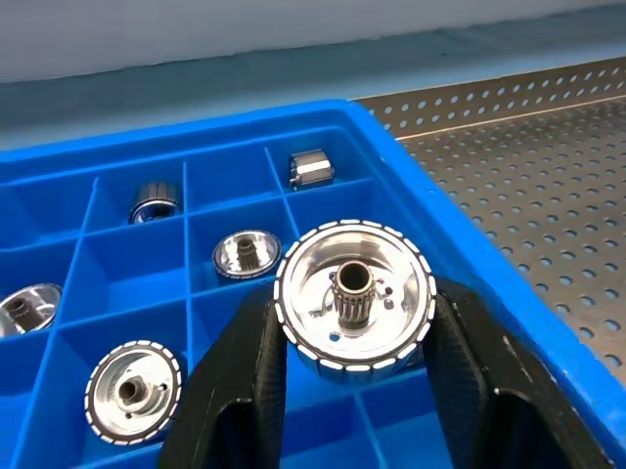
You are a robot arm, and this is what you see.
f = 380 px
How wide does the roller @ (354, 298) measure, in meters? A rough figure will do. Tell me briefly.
Measured across, the roller @ (354, 298) comes to 0.04 m.

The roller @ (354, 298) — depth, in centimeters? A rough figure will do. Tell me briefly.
The estimated depth of the roller @ (354, 298) from the camera is 9 cm.

